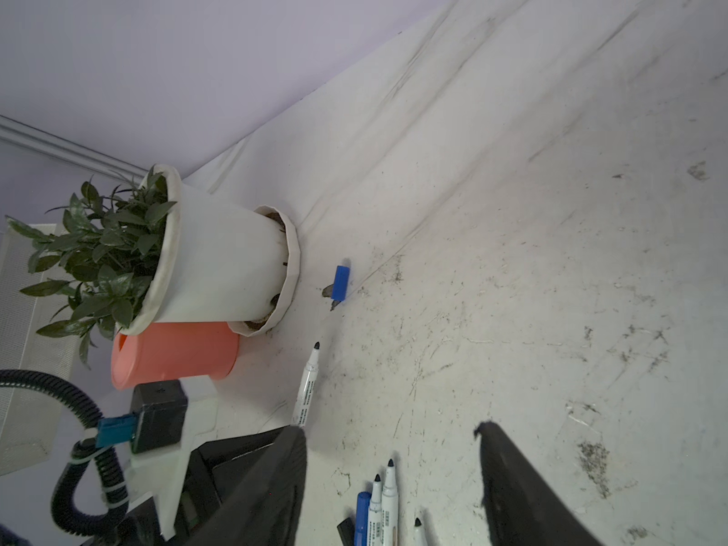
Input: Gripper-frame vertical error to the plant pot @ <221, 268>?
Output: Down: 5.4cm.
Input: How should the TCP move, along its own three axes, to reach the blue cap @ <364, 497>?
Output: Left: 2.1cm, down: 19.4cm, forward: 9.0cm.
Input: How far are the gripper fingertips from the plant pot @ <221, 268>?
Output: 28.3cm.
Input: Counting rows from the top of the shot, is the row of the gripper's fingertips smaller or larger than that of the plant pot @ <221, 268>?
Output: Larger.
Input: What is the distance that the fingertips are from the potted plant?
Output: 26.3cm.
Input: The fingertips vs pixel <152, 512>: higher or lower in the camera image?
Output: Higher.
